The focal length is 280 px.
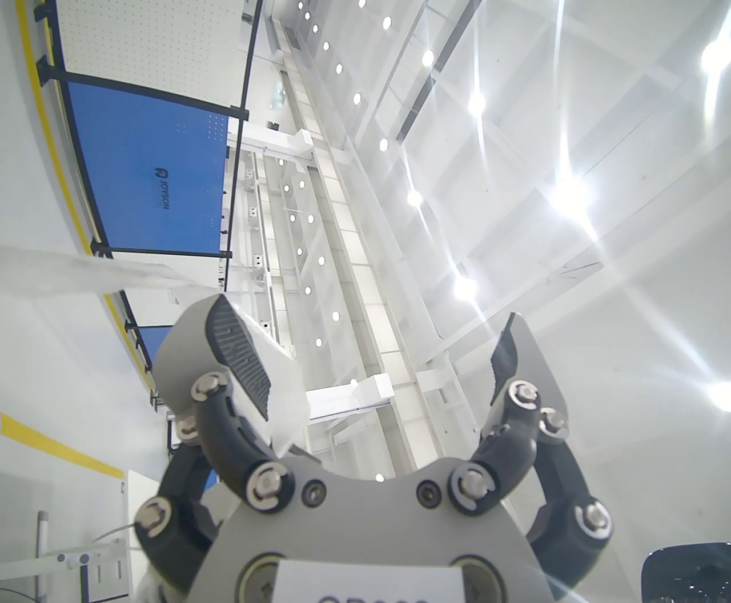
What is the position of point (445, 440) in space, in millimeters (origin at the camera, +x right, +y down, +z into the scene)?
(1425, 2789, 5408)

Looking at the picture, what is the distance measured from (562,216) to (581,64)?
2062 mm

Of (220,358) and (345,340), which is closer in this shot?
(220,358)

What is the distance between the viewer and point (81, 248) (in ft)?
6.63

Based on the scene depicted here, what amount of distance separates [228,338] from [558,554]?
11.2 cm

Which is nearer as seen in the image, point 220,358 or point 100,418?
point 220,358

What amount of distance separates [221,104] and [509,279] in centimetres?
438.9

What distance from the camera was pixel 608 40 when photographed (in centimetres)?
303.9

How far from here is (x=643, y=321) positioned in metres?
3.14

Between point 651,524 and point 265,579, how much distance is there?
5.44m

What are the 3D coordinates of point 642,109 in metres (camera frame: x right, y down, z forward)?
(3.231, -2.321, 2.926)

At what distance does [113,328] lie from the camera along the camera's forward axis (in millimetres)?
2723

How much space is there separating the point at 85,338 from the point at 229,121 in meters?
2.09

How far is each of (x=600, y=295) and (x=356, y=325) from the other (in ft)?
15.57

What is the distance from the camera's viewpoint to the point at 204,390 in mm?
77

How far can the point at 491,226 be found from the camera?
15.354ft

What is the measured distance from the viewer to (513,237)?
4.42m

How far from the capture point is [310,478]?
6.3cm

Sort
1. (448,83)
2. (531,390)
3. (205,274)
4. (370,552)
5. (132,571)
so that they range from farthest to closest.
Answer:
(448,83) > (205,274) > (132,571) > (531,390) > (370,552)

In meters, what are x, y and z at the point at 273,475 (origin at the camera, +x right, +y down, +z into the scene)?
(-0.023, 0.040, 0.061)

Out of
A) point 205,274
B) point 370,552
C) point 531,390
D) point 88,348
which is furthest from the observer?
point 205,274

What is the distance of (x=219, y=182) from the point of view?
215.5 cm

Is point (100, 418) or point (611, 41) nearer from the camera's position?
point (100, 418)
